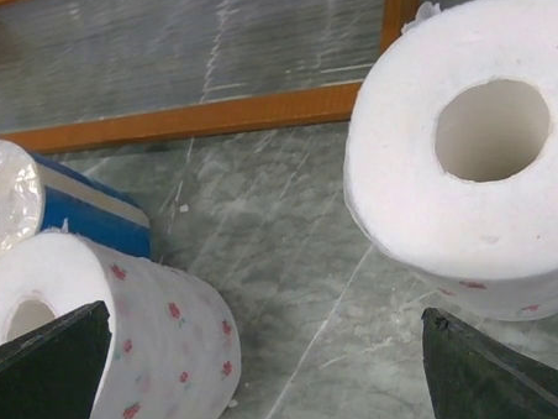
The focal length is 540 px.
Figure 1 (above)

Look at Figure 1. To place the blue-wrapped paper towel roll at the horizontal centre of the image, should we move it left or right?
right

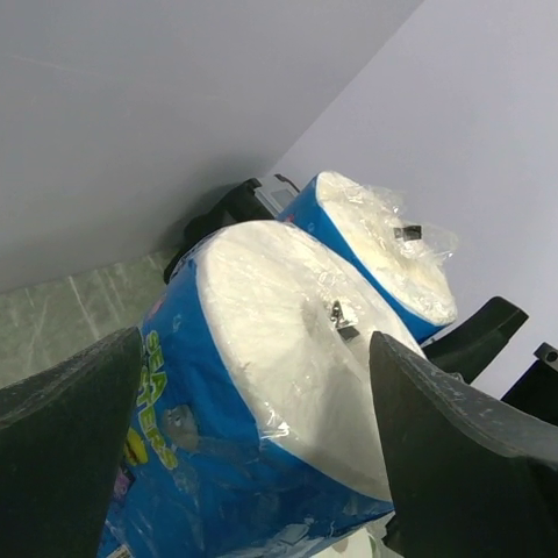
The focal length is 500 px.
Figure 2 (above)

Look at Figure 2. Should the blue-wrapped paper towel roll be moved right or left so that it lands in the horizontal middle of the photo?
left

